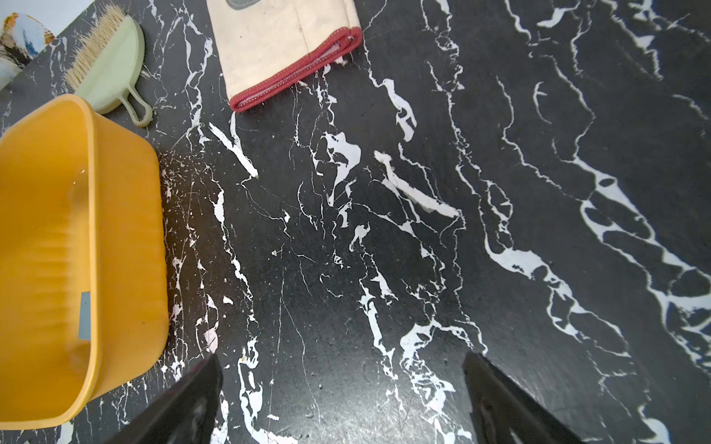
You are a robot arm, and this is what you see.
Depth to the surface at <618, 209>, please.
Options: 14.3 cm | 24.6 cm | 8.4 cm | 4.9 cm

14.3 cm

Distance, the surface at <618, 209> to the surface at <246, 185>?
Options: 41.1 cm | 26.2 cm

26.2 cm

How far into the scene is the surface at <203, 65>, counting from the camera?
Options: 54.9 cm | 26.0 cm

26.0 cm

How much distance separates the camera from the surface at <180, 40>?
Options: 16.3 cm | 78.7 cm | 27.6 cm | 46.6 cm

27.6 cm

